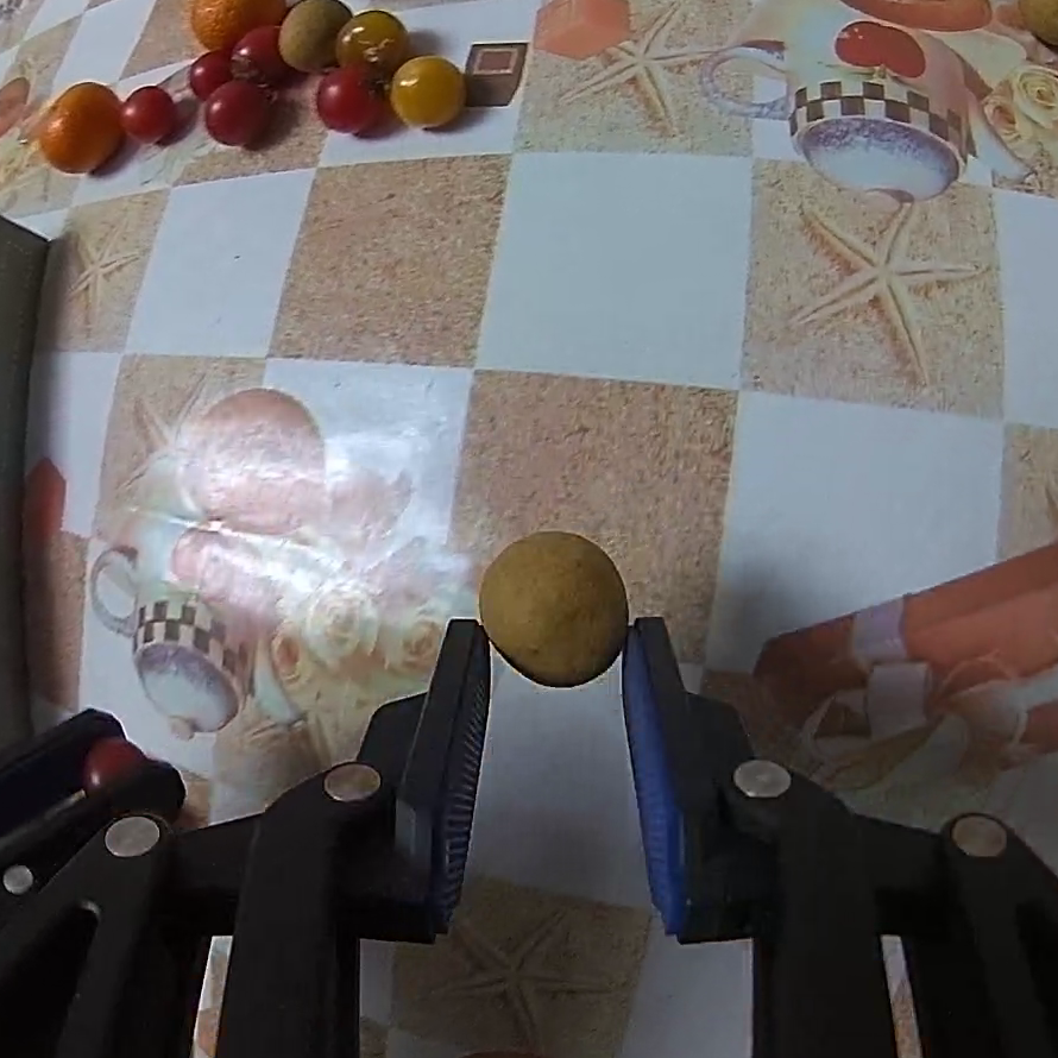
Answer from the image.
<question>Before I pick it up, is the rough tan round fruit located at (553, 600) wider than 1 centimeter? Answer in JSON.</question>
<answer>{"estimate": true}</answer>
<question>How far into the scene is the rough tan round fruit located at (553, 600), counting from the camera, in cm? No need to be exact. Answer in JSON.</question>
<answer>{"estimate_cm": 11}</answer>
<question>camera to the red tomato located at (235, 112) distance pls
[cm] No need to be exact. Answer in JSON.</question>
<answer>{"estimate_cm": 20}</answer>
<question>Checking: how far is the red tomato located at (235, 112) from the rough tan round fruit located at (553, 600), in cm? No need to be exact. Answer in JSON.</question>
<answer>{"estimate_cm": 19}</answer>
